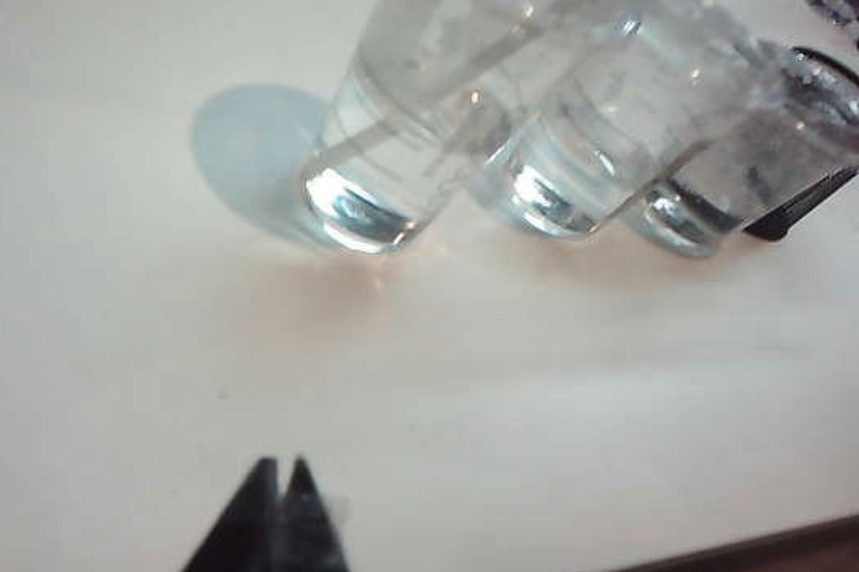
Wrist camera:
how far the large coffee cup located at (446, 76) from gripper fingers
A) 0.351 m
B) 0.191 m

B

